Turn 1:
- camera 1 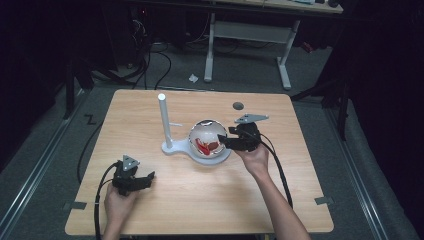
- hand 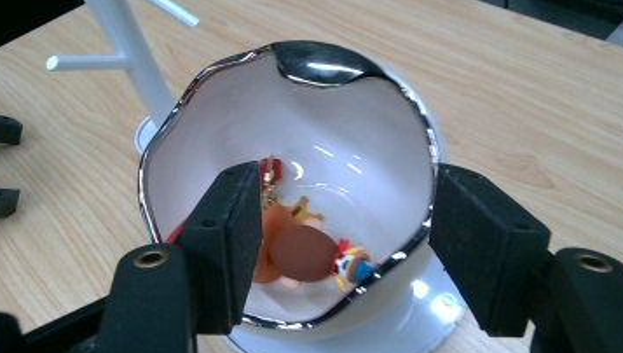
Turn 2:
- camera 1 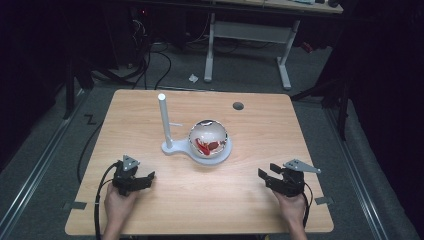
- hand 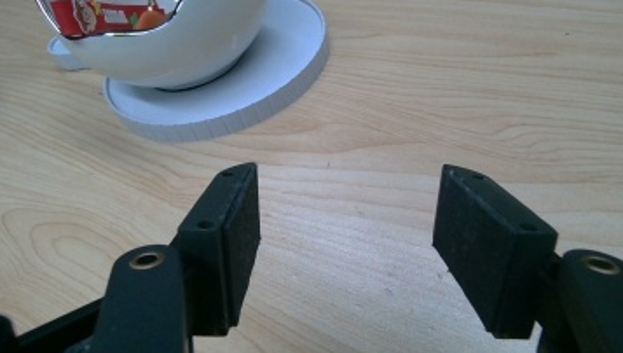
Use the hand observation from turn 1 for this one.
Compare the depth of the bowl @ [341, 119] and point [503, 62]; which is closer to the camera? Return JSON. {"value": "bowl @ [341, 119]"}
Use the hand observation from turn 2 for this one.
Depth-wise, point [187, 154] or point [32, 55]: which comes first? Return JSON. {"value": "point [187, 154]"}
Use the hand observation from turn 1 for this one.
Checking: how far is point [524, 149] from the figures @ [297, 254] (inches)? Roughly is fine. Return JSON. {"value_in": 7}
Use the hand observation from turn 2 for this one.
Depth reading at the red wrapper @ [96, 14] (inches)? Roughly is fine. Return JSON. {"value_in": 8}
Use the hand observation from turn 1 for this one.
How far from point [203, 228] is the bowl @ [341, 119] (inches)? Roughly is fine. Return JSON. {"value_in": 5}
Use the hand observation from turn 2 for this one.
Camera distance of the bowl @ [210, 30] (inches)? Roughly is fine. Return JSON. {"value_in": 8}
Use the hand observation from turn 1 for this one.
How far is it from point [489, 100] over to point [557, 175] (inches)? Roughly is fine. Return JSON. {"value_in": 3}
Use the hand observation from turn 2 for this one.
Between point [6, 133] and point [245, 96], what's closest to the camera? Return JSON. {"value": "point [245, 96]"}
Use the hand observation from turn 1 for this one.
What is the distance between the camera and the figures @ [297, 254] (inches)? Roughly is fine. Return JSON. {"value_in": 7}
